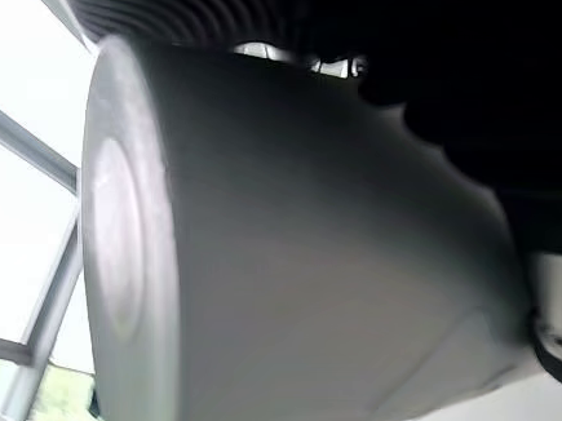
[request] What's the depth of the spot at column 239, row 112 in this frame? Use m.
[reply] 0.063
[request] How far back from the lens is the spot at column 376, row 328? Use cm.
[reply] 6.5
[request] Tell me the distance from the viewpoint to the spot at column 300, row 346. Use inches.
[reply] 2.3
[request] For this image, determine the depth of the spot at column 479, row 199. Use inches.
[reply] 3.1
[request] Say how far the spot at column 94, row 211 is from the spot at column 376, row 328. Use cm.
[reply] 5.8
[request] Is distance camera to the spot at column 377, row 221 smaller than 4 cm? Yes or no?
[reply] No.
